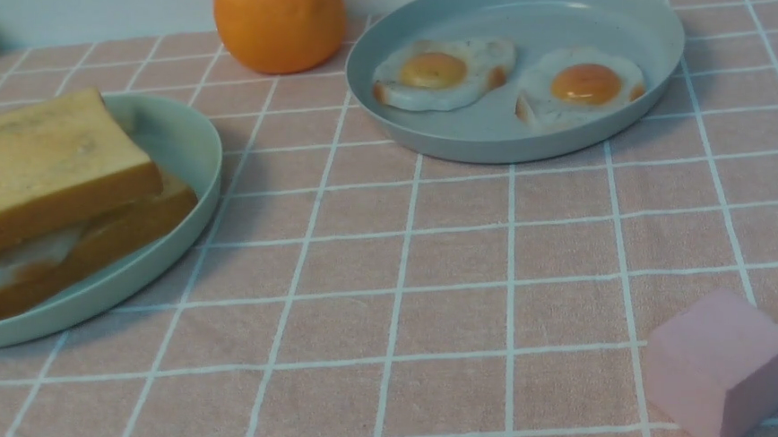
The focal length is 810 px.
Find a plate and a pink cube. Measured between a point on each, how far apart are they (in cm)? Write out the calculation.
Plate: pixel (553, 15), depth ≈ 49.4 cm
Pink cube: pixel (720, 354), depth ≈ 25.5 cm
Difference across the image ≈ 19.8 cm
Depth difference = 49.4 − 25.5 = 23.9 cm
Distance = √(difference across the image² + depth difference²) = √(19.8² + 23.9²) = 31.0 cm
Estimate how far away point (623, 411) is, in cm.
28.8
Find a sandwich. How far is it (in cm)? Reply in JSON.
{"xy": [23, 228], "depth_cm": 34.1}
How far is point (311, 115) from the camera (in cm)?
45.8
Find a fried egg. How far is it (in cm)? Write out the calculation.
Location: (433, 76)
Edges: (374, 77), (510, 73)
Span in pixels = √((510 − 374)² + (77 − 73)²) = 136 px
True span ≈ 7.7 cm
Distance from the camera = focal length × true span / span in pixels = 810 × 7.7 / 136 = 45.9 cm
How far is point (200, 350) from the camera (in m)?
0.333
